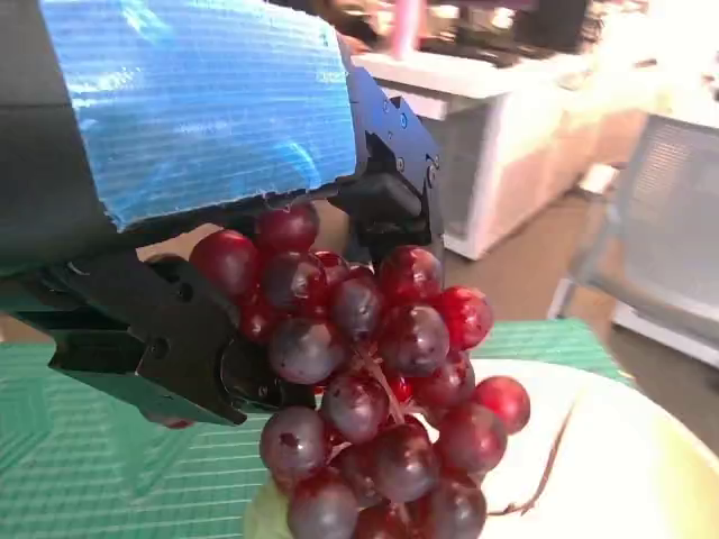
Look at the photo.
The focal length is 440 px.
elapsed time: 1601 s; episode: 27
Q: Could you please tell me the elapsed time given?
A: The elapsed time given is 1601 s.
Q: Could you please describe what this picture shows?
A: A black robotic gripper with blue tape on it holds a bunch of red grapes above a pale plate and a green surface, with a blurry room behind.
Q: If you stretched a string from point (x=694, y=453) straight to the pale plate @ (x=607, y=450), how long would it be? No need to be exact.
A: Around 46 millimeters.
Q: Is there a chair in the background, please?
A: Yes, there is.
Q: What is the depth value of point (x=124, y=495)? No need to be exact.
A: Around 278 millimeters.
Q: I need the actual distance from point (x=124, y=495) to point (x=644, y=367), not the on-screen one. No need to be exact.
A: Around 1541 millimeters.
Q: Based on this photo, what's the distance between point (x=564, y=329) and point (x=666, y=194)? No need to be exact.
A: Around 583 millimeters.
